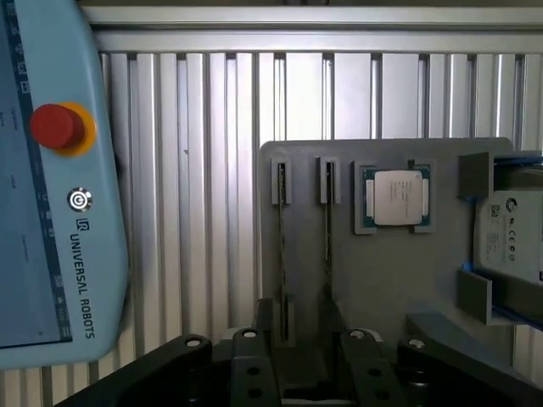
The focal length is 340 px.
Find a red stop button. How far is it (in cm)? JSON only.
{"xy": [57, 127], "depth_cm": 21.3}
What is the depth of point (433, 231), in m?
0.27
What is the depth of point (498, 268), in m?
0.24
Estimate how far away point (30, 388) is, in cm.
28.2
